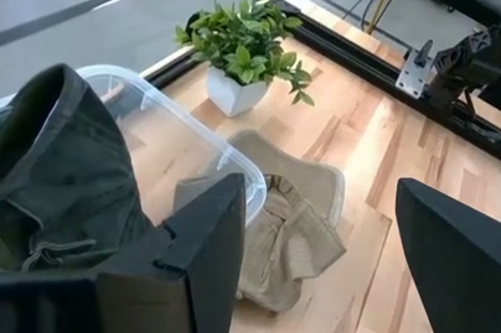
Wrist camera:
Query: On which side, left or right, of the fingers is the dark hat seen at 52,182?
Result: Left.
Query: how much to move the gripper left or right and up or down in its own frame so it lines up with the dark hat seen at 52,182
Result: Left 0.195 m and down 0.092 m.
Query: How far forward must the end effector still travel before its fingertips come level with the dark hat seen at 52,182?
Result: Around 0.179 m.
